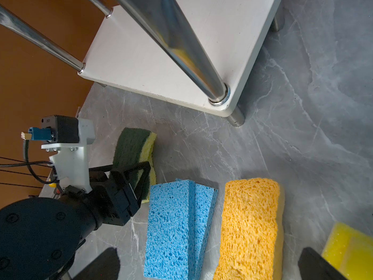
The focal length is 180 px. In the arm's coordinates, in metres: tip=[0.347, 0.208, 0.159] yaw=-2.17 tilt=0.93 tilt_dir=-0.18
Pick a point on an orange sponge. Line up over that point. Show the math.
Orange sponge: pixel (249, 242)
Going straight down, the gripper lands at: (253, 242)
Offset right in the image: about -0.004 m
Offset up in the image: about 0.000 m
Image right, in the arm's axes = (cos(yaw), sin(yaw)) = (cos(-2.17), sin(-2.17)) = (-0.564, -0.826)
Image up, in the arm's axes = (-sin(yaw), cos(yaw)) = (0.826, -0.564)
Move = offset right * image right + offset up * image up = -0.004 * (-0.564, -0.826) + 0.000 * (0.826, -0.564) = (0.002, 0.003) m
Goal = tip + move = (0.347, 0.208) + (0.002, 0.003) = (0.349, 0.211) m
Distance to move = sqrt(0.002^2 + 0.003^2) = 0.004 m
Lined up before moving (within 0.02 m)? 0.004 < 0.02, so yes
